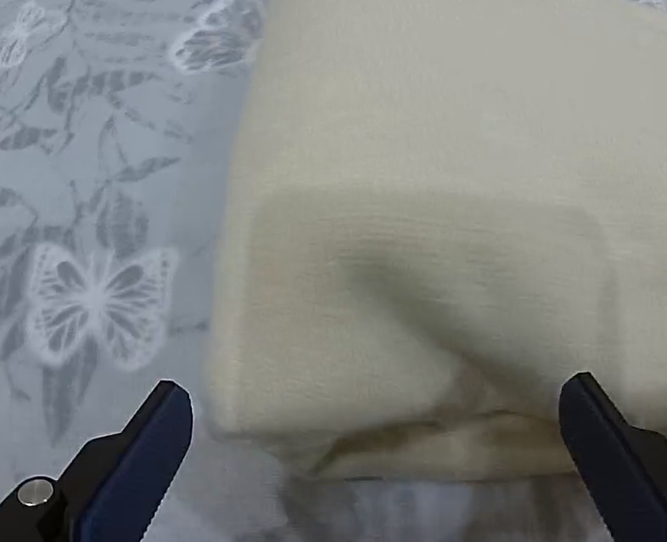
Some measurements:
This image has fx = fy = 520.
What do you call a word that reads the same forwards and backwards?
a palindrome

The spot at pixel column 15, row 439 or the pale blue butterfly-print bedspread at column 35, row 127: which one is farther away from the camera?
The pale blue butterfly-print bedspread at column 35, row 127.

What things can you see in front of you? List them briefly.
folded cream cloth, butterfly-print fabric, gripper fingers

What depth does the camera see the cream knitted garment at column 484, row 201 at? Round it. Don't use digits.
Thirteen centimetres.

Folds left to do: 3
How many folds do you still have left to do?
I have 3 folds left to do.

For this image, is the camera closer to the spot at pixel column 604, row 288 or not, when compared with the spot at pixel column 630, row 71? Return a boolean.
True

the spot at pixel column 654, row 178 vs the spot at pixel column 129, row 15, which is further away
The spot at pixel column 129, row 15.

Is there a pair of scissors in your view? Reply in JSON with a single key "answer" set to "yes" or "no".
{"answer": "no"}

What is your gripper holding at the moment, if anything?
nothing

